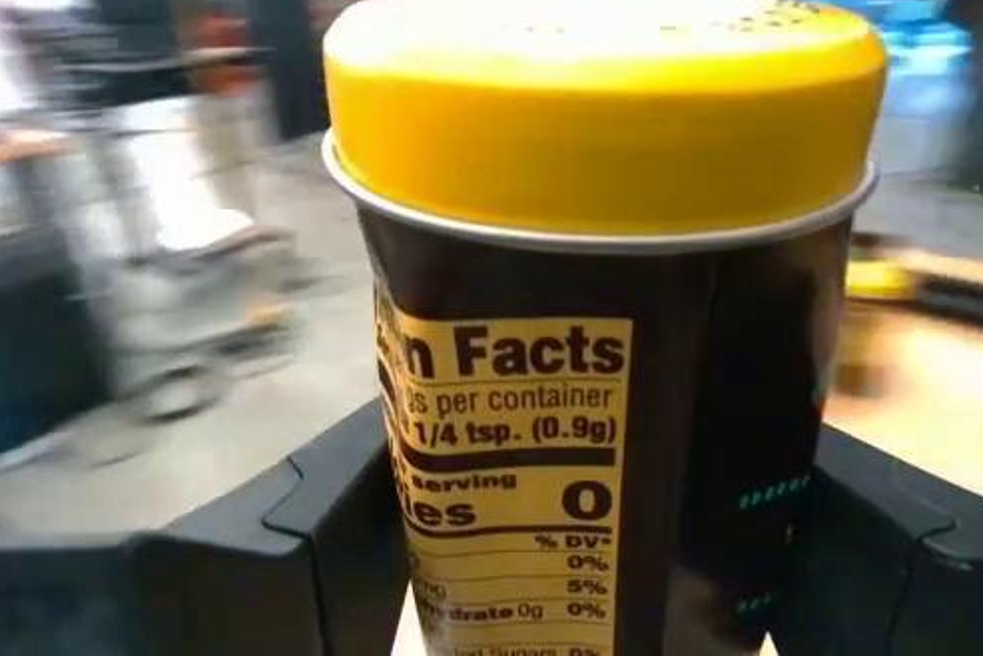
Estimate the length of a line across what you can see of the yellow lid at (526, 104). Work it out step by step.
Actual size ≈ 4.8 cm
Opposite edges: (329, 104), (880, 104)
Size in the image = 880 − 329 = 551 px
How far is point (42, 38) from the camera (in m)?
2.605
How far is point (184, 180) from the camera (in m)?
3.506
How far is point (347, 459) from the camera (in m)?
0.075
